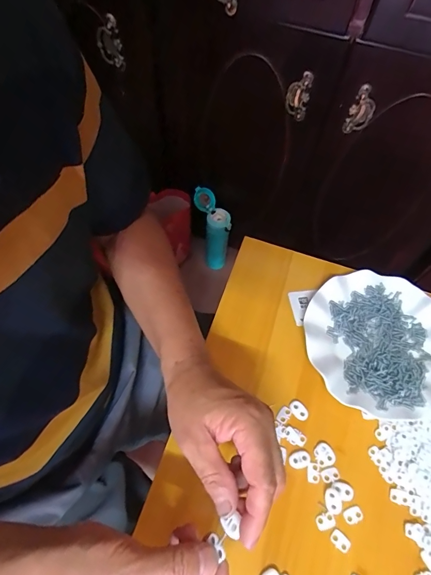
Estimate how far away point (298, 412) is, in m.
0.395
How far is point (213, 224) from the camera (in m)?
0.915
